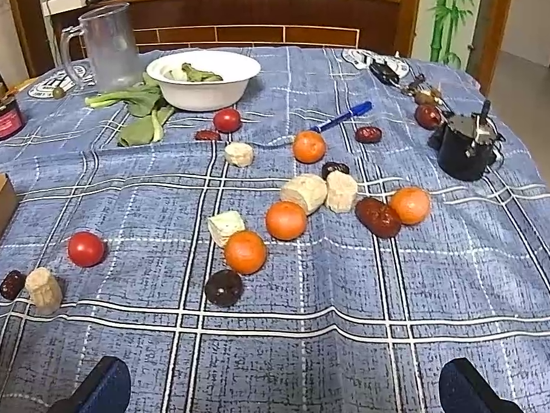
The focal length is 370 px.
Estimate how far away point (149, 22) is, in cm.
92.0
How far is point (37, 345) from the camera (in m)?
0.230
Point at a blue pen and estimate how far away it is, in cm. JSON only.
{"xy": [362, 108], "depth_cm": 45.8}
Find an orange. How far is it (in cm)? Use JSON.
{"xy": [245, 252], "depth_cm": 26.8}
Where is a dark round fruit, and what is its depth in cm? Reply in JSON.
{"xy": [224, 286], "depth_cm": 25.6}
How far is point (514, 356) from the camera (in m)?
0.224
